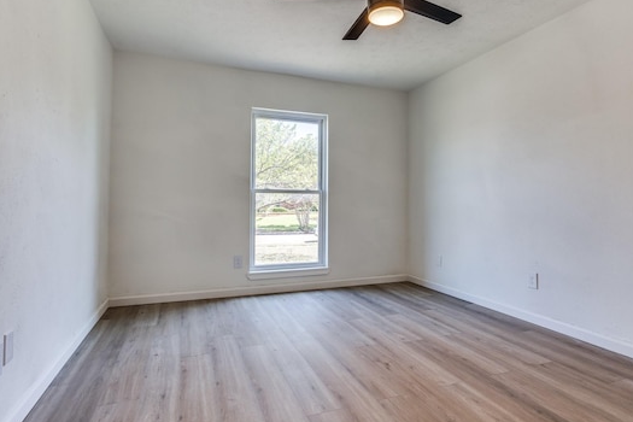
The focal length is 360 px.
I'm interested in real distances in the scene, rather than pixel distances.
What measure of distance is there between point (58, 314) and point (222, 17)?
2.36m

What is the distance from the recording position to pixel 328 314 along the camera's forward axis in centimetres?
328

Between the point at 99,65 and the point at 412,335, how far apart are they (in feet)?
11.1

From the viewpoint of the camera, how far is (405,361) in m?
2.27

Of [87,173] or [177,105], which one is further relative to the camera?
[177,105]

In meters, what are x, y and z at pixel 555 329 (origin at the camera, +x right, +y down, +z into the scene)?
(1.88, 0.93, 2.69)

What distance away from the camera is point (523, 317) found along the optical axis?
9.70 ft

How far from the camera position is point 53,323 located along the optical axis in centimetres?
216

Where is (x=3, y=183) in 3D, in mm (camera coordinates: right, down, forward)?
(-1275, -114, 1551)

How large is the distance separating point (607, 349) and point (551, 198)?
3.70 feet

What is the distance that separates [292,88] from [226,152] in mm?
1076

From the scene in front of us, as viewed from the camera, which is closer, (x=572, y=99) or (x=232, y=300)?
(x=572, y=99)

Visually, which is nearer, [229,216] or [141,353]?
[141,353]

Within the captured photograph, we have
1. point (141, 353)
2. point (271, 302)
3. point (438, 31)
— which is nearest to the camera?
point (141, 353)

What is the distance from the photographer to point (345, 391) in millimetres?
1920

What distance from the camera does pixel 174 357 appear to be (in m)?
2.41

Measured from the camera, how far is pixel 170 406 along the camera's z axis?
5.97ft

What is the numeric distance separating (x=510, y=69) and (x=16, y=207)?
11.9ft

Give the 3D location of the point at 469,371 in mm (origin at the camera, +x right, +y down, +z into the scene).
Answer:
(919, 959, 2087)

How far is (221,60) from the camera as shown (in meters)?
3.72

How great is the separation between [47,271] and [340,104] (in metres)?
3.32

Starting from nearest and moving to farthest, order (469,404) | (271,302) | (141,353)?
1. (469,404)
2. (141,353)
3. (271,302)

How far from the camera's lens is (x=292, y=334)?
279 centimetres
